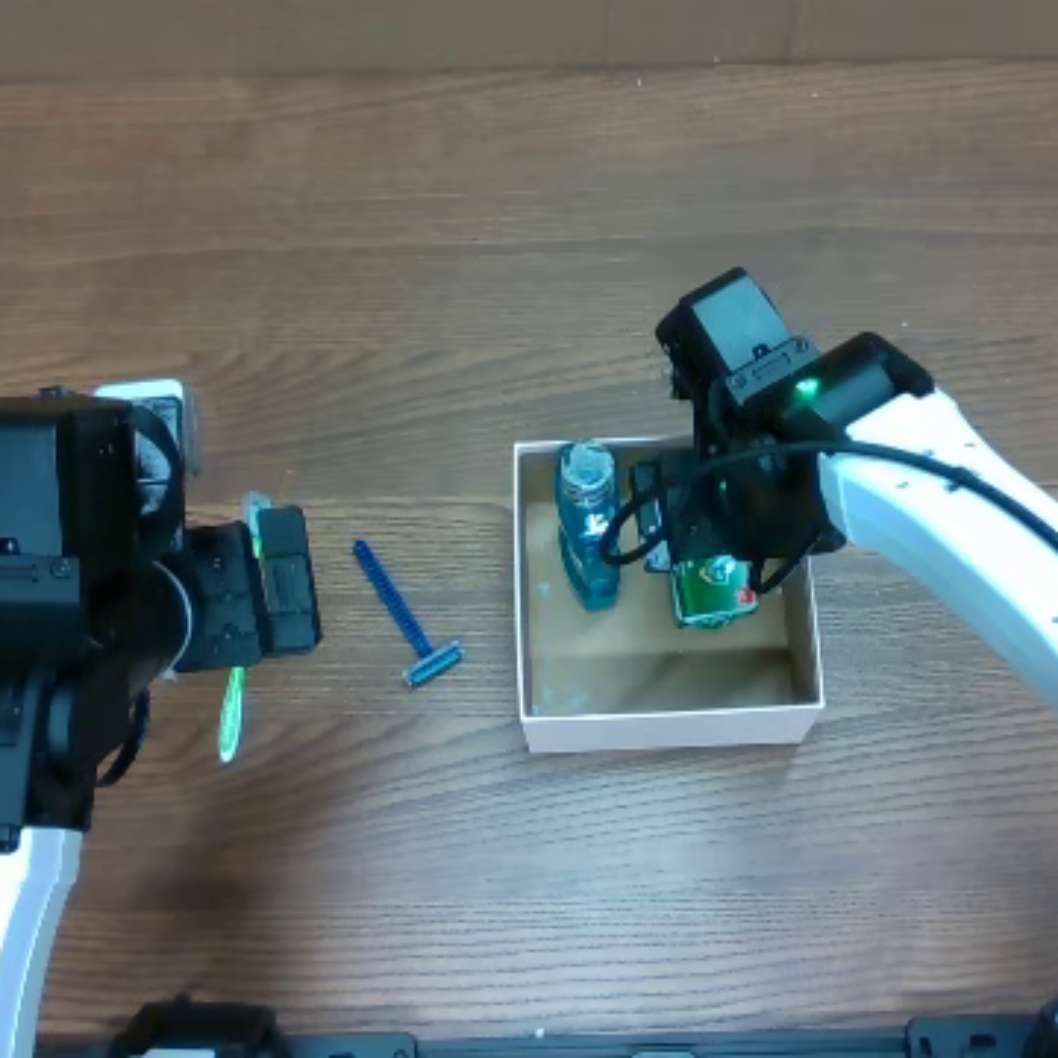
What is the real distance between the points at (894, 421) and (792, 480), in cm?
5.8
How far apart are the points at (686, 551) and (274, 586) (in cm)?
25.0
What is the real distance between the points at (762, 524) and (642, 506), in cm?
8.7
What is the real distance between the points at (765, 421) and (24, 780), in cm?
35.2
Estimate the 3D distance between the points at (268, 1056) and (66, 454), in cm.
37.1
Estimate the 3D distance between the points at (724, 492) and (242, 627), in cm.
27.4
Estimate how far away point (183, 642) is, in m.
0.571
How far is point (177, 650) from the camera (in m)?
0.566
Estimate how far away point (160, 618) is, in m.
0.543
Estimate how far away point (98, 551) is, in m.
0.493
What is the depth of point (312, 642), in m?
0.621
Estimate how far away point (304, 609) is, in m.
0.618
